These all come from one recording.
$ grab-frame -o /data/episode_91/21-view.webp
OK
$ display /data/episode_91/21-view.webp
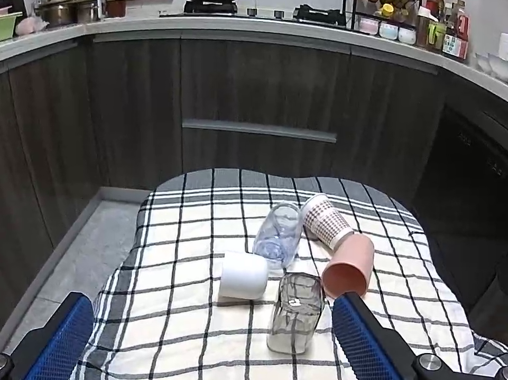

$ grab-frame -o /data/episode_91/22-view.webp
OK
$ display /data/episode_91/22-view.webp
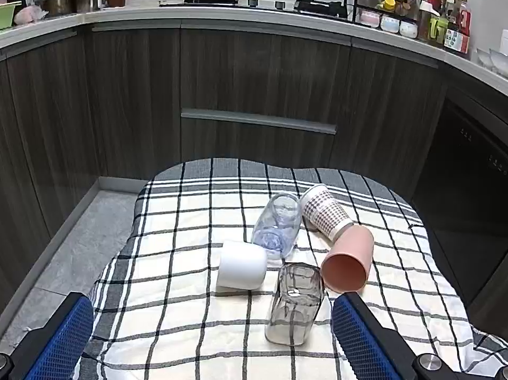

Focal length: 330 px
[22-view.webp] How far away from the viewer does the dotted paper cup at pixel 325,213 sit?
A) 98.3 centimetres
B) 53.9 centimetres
B
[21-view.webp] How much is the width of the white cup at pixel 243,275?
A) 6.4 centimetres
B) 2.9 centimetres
A
